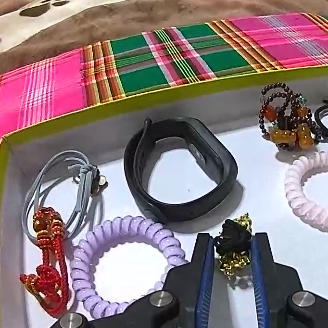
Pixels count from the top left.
Operator: Find the distance between the plaid cloth seen at (162, 60) and the camera. Measure in cm.
Robot: ~26.3 centimetres
Operator: what is distance of the spot at (269, 69) to the camera
Measure in cm.
Robot: ~24.3 centimetres
Operator: Need depth of the small black-and-gold ornament seen at (234, 246) from the camera. Measure in cm.
Robot: ~12.0 centimetres
Operator: Where along the depth axis is the spot at (158, 1), counting from the camera, in cm?
Robot: ~55.2 centimetres
Operator: Could you check if the spot at (206, 285) is closer to the camera than 5 centimetres? Write 1 for yes and 0 for no.
Robot: 0
Operator: From this vantage point, how far off is the spot at (62, 301), in cm?
Robot: ~11.9 centimetres
Operator: From where this photo was taken, how far away is the spot at (16, 115), in cm?
Robot: ~23.4 centimetres
